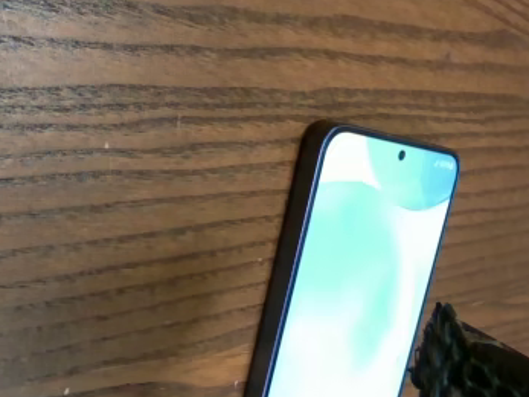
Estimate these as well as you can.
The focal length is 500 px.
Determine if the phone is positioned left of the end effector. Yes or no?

No

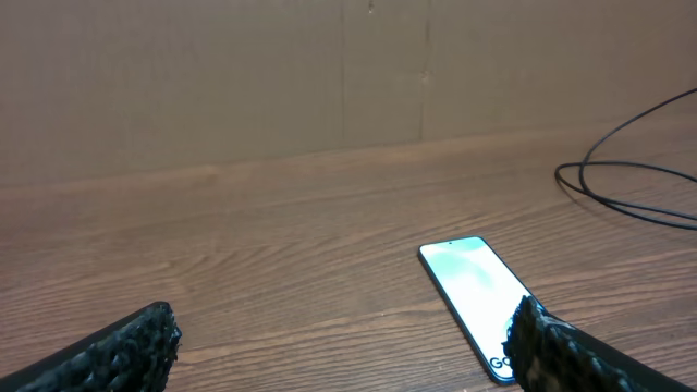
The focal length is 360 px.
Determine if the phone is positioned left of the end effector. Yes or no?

No

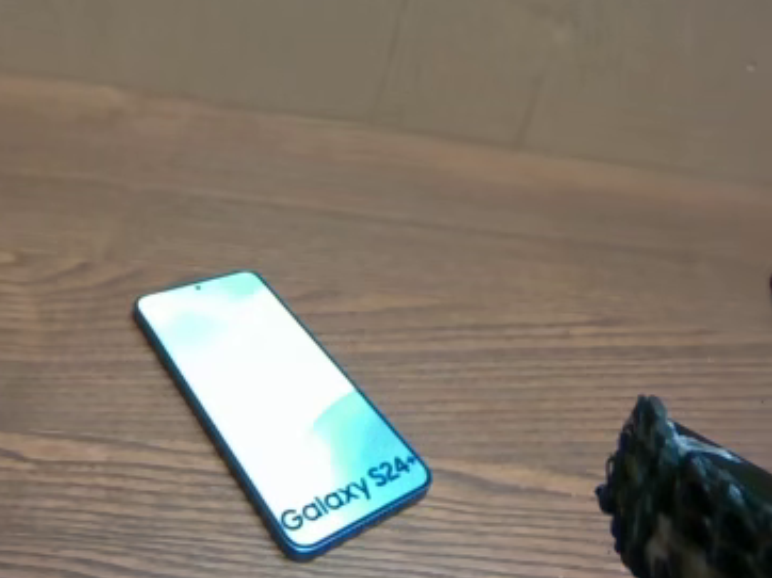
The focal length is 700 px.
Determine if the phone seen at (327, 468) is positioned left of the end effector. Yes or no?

No

